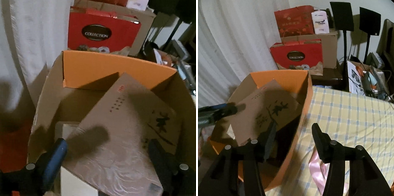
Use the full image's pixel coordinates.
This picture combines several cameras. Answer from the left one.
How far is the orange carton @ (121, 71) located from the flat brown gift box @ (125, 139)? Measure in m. Around 0.135 meters.
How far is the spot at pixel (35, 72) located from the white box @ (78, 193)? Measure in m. Around 0.218 meters.
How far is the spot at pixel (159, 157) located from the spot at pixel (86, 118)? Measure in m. Around 0.104 meters.
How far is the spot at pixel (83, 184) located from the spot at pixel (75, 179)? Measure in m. Around 0.011 meters.
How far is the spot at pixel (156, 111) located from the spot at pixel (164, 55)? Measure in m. Around 0.615 meters.
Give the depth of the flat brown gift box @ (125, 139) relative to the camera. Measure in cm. Around 16.1 centimeters.
